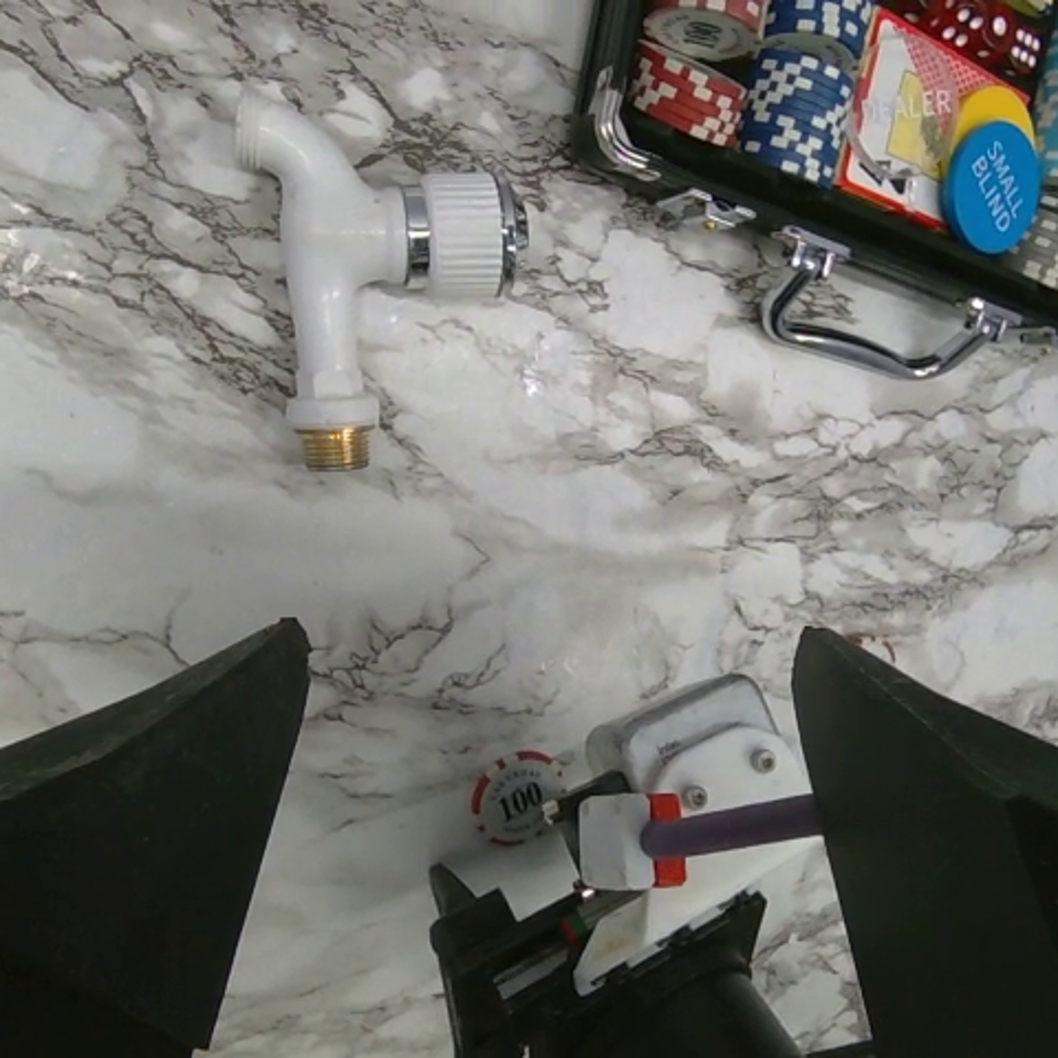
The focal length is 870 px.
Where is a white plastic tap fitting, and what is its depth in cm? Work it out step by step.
Location: (444, 236)
Endpoints: (286, 281), (527, 236)
Apparent size = √((527 − 286)² + (281 − 236)²) = 245 px
Physical size ≈ 7.3 cm
Distance from the camera = focal length × physical size ÷ apparent size = 870 × 7.3 ÷ 245 = 25.9 cm
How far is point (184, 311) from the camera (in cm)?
25.8
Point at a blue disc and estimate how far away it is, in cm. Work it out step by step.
Location: (992, 175)
Endpoints: (991, 124), (991, 252)
Apparent size = 252 − 124 = 128 px
Physical size ≈ 4.9 cm
Distance from the camera = focal length × physical size ÷ apparent size = 870 × 4.9 ÷ 128 = 33.3 cm
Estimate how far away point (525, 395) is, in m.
0.315
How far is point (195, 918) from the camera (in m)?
0.106
